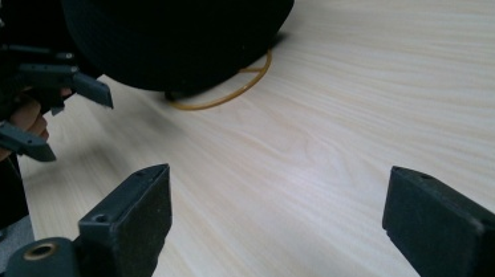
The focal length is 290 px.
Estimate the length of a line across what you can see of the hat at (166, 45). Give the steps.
True size ≈ 23.7 cm
Edges: (76, 45), (270, 45)
Size in pixels = 270 - 76 = 194 px
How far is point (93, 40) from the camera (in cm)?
32.2
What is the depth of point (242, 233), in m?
0.23
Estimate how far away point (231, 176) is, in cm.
26.9
